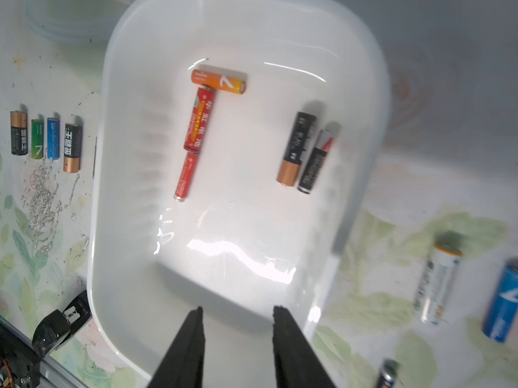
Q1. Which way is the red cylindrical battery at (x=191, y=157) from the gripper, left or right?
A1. left

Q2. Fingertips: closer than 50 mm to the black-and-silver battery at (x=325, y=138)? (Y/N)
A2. N

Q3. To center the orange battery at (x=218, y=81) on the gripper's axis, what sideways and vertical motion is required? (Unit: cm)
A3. 1.1 cm left and 6.8 cm up

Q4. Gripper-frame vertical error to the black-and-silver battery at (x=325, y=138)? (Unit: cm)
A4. 3.6 cm up

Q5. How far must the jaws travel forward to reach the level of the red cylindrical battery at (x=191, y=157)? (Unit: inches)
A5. 4.9 in

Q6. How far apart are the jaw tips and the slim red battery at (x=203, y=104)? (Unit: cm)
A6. 14.2 cm

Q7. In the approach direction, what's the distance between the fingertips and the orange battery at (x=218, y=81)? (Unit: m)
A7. 0.132 m

